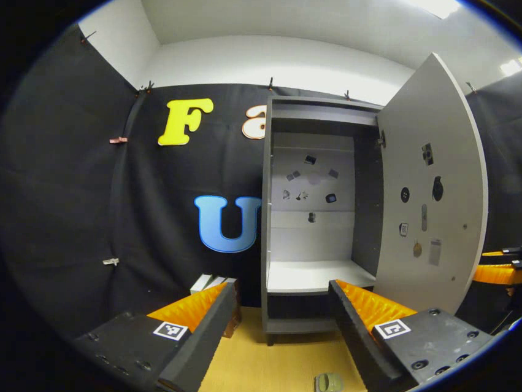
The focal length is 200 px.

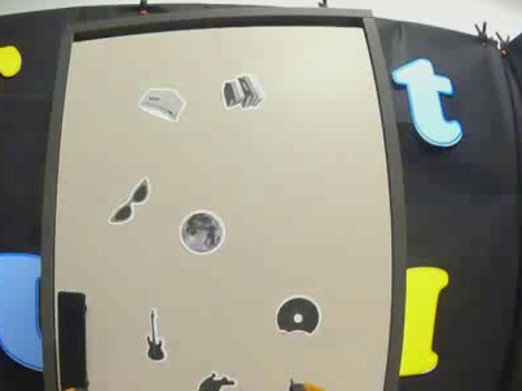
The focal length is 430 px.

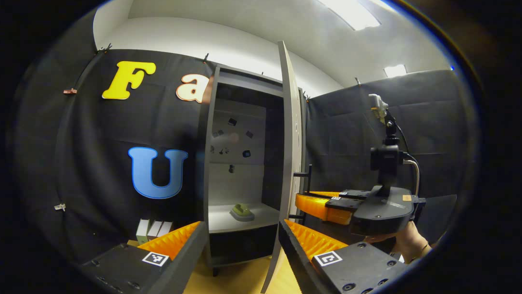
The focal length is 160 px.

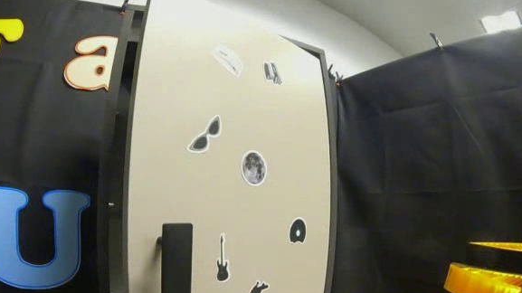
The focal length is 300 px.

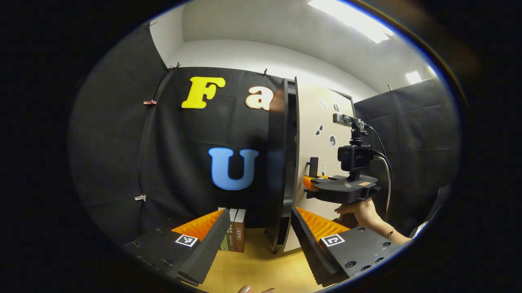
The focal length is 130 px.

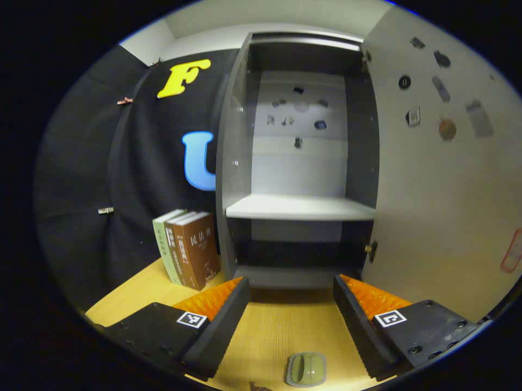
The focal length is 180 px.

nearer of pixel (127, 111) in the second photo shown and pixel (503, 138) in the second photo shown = pixel (127, 111) in the second photo shown
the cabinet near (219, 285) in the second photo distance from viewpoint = 38.6 cm
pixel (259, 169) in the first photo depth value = 96.7 cm
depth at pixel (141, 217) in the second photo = 39.9 cm
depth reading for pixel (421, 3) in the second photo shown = 119.5 cm
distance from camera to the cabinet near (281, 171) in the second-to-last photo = 47.4 cm
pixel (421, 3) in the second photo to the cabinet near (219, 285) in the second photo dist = 130.1 cm
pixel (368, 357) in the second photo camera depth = 37.4 cm
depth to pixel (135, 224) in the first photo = 87.6 cm
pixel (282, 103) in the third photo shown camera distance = 74.8 cm
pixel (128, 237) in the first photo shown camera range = 86.4 cm
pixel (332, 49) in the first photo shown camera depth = 116.7 cm
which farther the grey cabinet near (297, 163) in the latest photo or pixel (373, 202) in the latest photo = the grey cabinet near (297, 163) in the latest photo
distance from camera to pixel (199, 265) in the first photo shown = 89.2 cm
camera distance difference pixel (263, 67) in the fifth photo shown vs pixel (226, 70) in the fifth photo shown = 16.1 cm
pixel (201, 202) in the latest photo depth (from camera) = 78.7 cm
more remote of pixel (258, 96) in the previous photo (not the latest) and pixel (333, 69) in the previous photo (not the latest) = pixel (333, 69) in the previous photo (not the latest)
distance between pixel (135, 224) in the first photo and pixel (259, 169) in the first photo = 74.0 cm
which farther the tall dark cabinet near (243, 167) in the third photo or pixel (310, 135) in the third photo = pixel (310, 135) in the third photo
